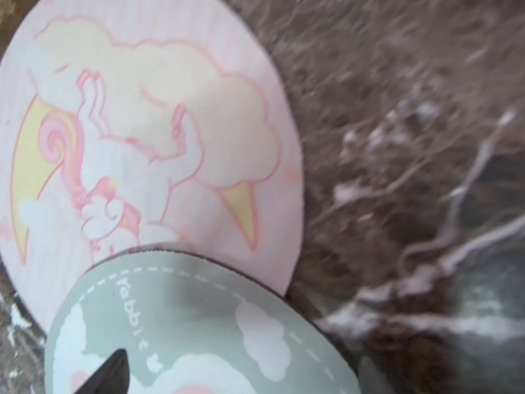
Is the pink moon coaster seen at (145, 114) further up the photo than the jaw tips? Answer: Yes.
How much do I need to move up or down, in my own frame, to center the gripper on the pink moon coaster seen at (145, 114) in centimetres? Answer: Moving 5.4 centimetres up aligns it.
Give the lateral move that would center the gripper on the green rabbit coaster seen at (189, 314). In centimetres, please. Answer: Something like 2.6 centimetres to the left.
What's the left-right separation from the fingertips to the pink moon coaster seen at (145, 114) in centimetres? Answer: Maybe 4.6 centimetres to the left.
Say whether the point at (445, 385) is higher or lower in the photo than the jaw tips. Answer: The point at (445, 385) is lower in the photo.
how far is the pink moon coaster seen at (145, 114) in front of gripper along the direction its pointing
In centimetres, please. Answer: Around 5.7 centimetres forward.
